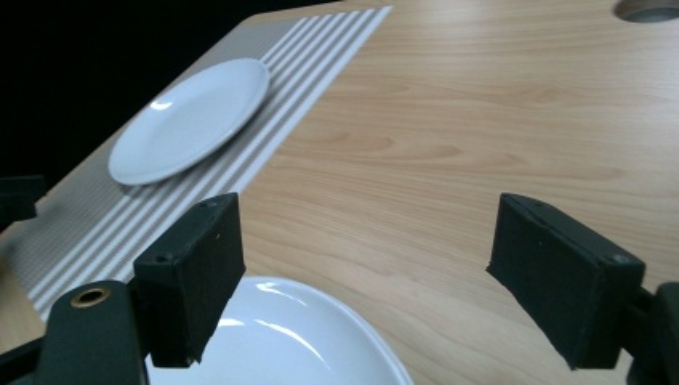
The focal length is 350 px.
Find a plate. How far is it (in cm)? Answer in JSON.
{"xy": [194, 116], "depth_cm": 41.4}
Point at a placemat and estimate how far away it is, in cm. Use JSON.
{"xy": [74, 247], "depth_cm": 32.7}
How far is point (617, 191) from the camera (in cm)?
17.0
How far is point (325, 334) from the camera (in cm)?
15.8
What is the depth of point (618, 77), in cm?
21.5
